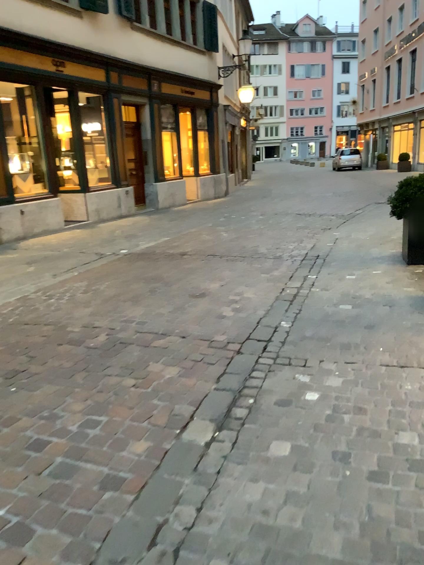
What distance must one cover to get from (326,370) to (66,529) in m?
1.71

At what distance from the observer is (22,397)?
2609mm

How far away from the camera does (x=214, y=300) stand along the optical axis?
13.8 feet

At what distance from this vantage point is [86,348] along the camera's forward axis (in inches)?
127

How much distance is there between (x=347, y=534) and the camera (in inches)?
64.1

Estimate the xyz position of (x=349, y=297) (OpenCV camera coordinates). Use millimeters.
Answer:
(1233, 194, 4207)

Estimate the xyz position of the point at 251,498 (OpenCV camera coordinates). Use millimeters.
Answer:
(158, 864, 1825)

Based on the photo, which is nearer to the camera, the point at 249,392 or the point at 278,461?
the point at 278,461

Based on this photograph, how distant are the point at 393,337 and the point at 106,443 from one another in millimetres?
2090

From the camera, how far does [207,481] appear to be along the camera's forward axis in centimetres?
193

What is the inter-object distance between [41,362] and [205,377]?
109 cm

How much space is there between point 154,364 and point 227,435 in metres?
0.89

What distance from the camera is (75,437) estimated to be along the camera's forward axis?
224 cm

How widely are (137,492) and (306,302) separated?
103 inches

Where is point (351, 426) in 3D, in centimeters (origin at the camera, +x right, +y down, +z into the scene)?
(67, 72, 225)

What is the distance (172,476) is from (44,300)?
2902 mm

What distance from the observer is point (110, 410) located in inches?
96.9

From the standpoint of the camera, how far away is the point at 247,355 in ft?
10.3

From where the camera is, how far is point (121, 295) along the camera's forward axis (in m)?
4.41

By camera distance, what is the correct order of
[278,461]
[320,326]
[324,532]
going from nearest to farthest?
[324,532], [278,461], [320,326]

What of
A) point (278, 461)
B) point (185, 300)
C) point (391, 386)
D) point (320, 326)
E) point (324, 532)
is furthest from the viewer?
point (185, 300)
